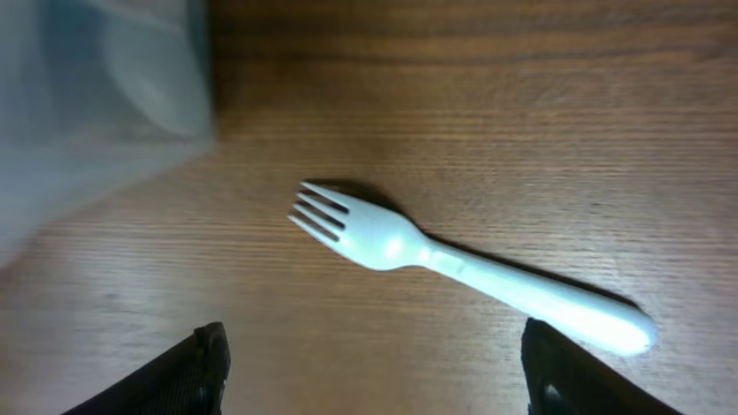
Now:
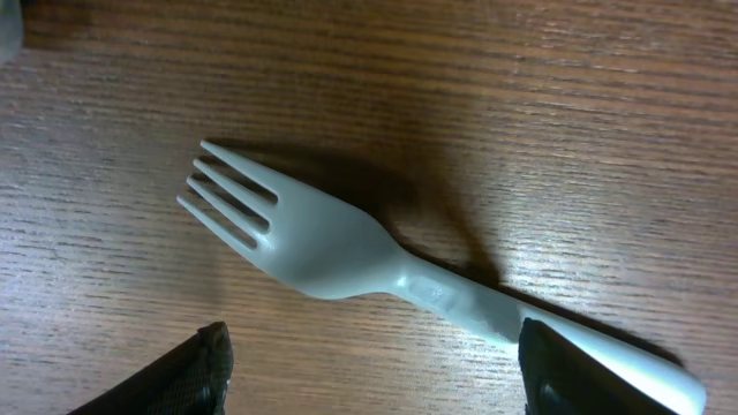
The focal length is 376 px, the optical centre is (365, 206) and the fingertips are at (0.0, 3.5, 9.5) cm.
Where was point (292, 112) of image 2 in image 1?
[354, 160]
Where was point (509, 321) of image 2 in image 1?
[505, 281]
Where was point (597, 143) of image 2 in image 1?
[540, 159]
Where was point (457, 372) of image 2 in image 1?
[475, 323]
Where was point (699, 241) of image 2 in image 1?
[626, 216]
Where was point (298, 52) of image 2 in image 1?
[353, 126]
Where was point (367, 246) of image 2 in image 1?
[403, 236]
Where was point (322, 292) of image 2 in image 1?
[377, 267]
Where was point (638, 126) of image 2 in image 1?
[564, 146]
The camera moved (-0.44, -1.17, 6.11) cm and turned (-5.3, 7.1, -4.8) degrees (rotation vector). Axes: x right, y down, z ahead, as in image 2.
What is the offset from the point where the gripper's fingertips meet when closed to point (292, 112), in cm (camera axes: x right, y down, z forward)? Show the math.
Same point in image 1: (354, 160)
Lens distortion: small
Corrected for the turn = (354, 160) rotated by (5.3, -7.1, 4.8) degrees = (312, 121)
Shift in x = 312 − 292 = 20 px
Pixels from centre = 312 − 365 = -53 px
Depth = (focal length × move right − pixels from centre × move ahead) ÷ shift = (376 × (-0.44) − (-53) × 6.11) ÷ 20 = (-165.44 − (-323.83)) ÷ 20 = 158.39 ÷ 20 = 7.9 cm
Right of the camera = (x − centre x) × depth ÷ focal length = (292 − 365) × 7.9 ÷ 376 = -1.5 cm
Down from the camera = (y − centre y) × depth ÷ focal length = (112 − 206) × 7.9 ÷ 376 = -2.0 cm
Offset = (right, down, depth) − fingertips = (-1.5, -2.0, 7.9) − (0.0, 3.5, 9.5) = (-1.5, -5.5, -1.6) cm
Would closing now pinch that exact spot? no
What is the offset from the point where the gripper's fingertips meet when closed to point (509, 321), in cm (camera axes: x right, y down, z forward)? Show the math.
Same point in image 1: (505, 281)
Lens distortion: small
Corrected for the turn = (505, 281) rotated by (5.3, -7.1, 4.8) degrees = (448, 252)
Shift in y = 252 − 321 = -69 px
Pixels from centre = 252 − 206 = 46 px
Depth = (focal length × move down − pixels from centre × move ahead) ÷ shift = (376 × (-1.17) − 46 × 6.11) ÷ (-69) = (-439.92 − 281.06) ÷ (-69) = -720.98 ÷ (-69) = 10.4 cm
Right of the camera = (x − centre x) × depth ÷ focal length = (509 − 365) × 10.4 ÷ 376 = 4.0 cm
Down from the camera = (y − centre y) × depth ÷ focal length = (321 − 206) × 10.4 ÷ 376 = 3.2 cm
Offset = (right, down, depth) − fingertips = (4.0, 3.2, 10.4) − (0.0, 3.5, 9.5) = (4.0, -0.3, 0.9) cm
Would closing now pinch that exact spot? maybe
